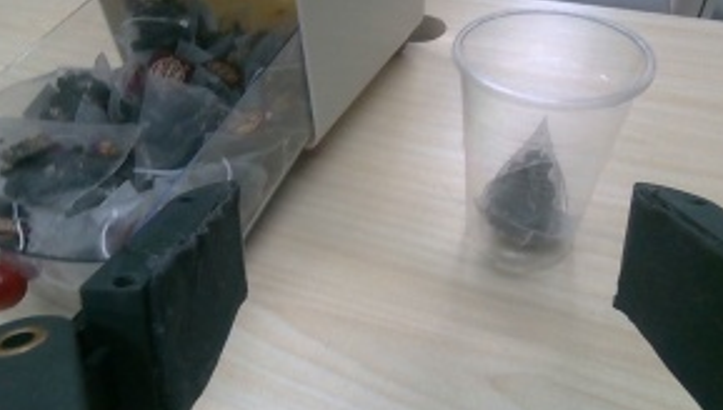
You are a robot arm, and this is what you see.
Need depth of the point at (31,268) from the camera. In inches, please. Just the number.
8.0
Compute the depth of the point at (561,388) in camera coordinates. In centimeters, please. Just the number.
20.0
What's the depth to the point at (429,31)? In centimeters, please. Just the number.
40.5
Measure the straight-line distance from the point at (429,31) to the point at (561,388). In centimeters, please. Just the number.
28.7
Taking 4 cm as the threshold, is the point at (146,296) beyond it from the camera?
Yes.
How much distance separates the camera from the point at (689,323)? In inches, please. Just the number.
3.2
